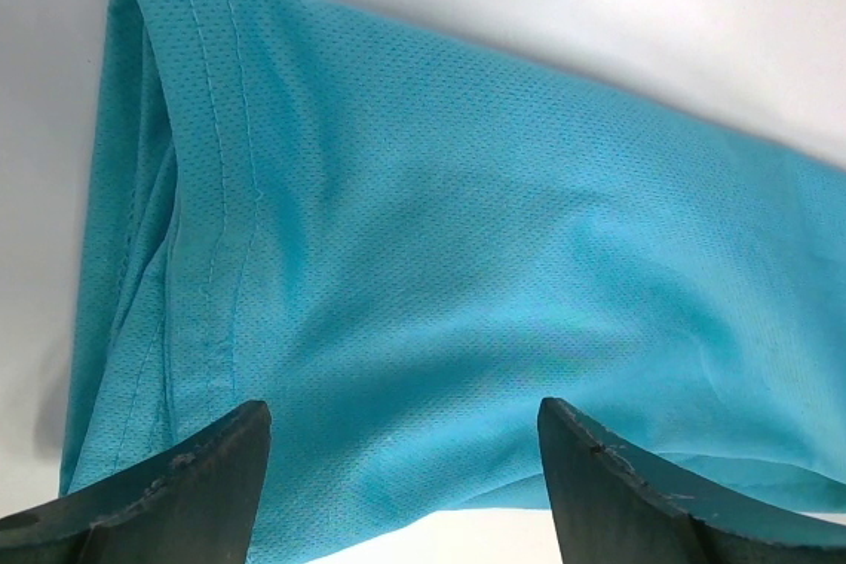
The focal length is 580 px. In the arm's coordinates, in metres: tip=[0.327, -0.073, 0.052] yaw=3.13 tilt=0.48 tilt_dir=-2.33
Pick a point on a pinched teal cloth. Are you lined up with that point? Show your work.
Pinched teal cloth: at (382, 227)
Going straight down, the gripper lands at: (364, 346)
Offset right in the image ~ 0.008 m
Offset up in the image ~ 0.036 m
Image right, in the arm's axes = (cos(yaw), sin(yaw)) = (cos(3.13), sin(3.13)) = (-1.000, 0.012)
Image up, in the arm's axes = (-sin(yaw), cos(yaw)) = (-0.012, -1.000)
Move = offset right * image right + offset up * image up = 0.008 * (-1.000, 0.012) + 0.036 * (-0.012, -1.000) = (-0.008, -0.036) m
Goal = tip + move = (0.327, -0.073) + (-0.008, -0.036) = (0.319, -0.109) m
Distance to move = sqrt((-0.008)**2 + (-0.036)**2) = 0.037 m
Lined up (within 0.02 m)? 0.037 >= 0.02, so no
